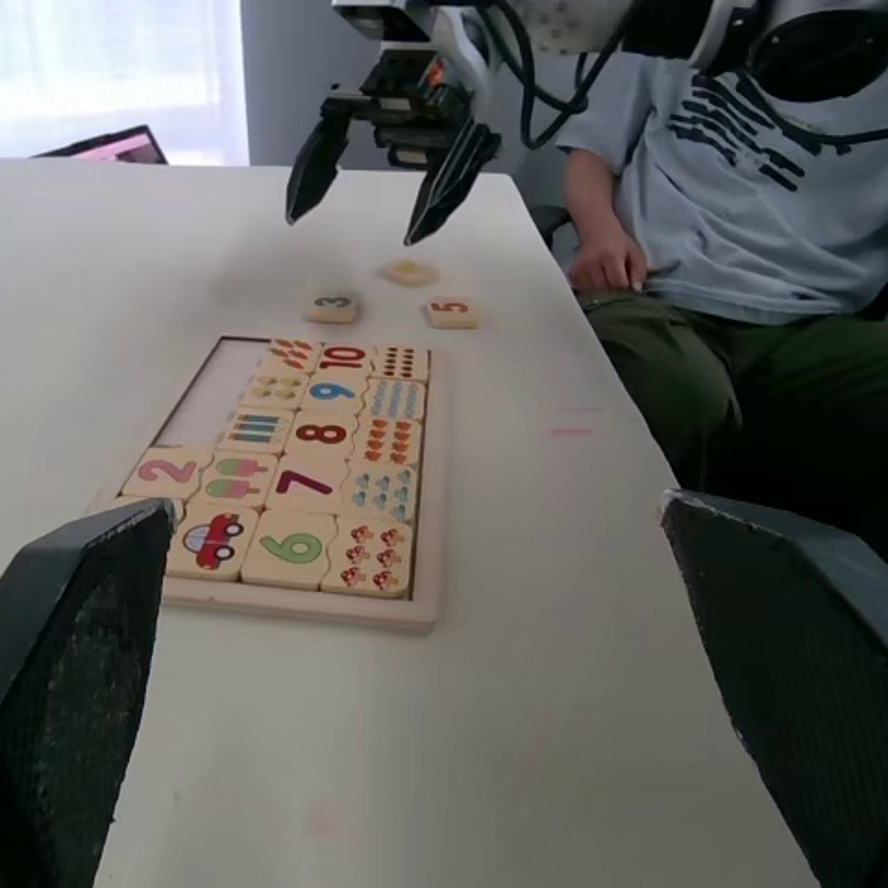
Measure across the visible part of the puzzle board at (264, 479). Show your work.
Real size ≈ 12.7 cm
Opposite edges: (117, 472), (442, 488)
Size in the image = √((442 - 117)² + (488 - 472)²) = 325 px
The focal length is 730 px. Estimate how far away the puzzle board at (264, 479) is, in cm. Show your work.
Depth = focal length × real size / size in the image = 730 × 12.7 / 325 = 28.5 cm
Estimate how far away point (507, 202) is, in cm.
68.5
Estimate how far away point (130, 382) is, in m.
0.352
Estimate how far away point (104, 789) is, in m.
0.076
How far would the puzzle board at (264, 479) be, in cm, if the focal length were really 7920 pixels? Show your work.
Depth = focal length × real size / size in the image = 7920 × 12.7 / 325 = 309.5 cm
